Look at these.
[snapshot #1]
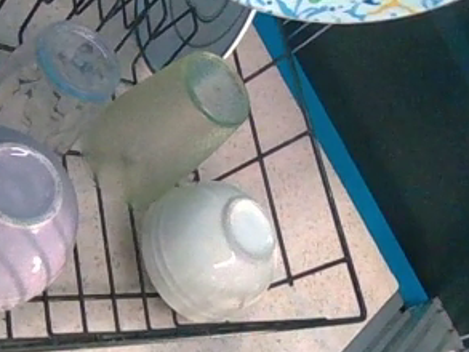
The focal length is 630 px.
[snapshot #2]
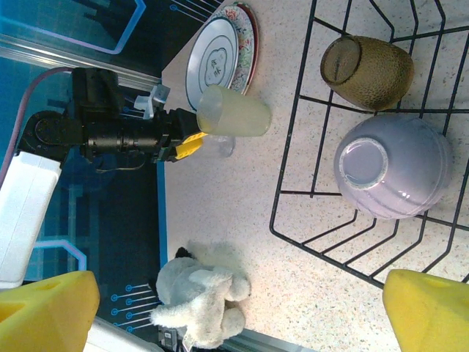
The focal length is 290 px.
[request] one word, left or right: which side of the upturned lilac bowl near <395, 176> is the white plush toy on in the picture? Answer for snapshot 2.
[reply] Left
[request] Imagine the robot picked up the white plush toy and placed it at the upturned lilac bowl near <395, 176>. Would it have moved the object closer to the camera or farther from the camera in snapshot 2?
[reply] Closer
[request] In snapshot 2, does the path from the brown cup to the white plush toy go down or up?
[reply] Down
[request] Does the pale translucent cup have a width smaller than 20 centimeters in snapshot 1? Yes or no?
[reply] Yes
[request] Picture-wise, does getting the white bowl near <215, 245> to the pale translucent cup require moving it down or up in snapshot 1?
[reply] Up
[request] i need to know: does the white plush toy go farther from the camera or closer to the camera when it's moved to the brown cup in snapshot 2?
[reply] Closer
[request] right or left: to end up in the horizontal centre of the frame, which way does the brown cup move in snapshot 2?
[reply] Left
